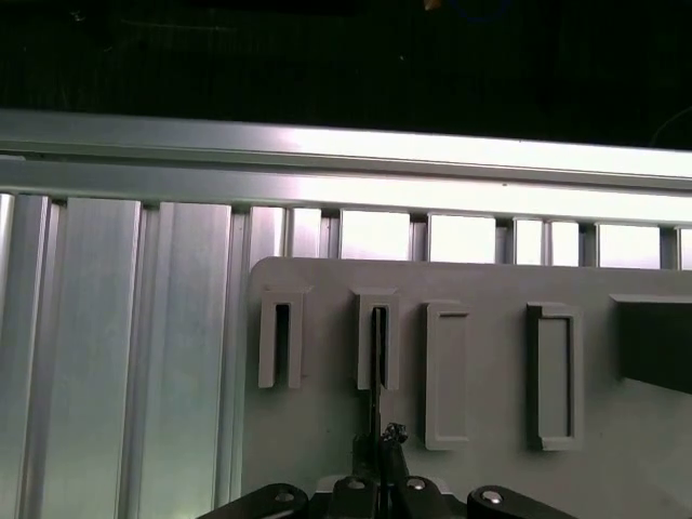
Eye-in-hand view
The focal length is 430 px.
By my estimate, the spot at pixel 281,199 is 18.9cm from the camera.
The spot at pixel 20,408 lies at roughly 17.7cm from the camera.
Of the spot at pixel 414,446 and the spot at pixel 227,61, the more distant from the viewpoint is the spot at pixel 227,61.
The spot at pixel 469,319 is at a depth of 18.2cm.
The spot at pixel 488,66 sits 101.9cm from the camera.
Along the camera's viewing axis, the spot at pixel 471,207 is 19.4cm out.
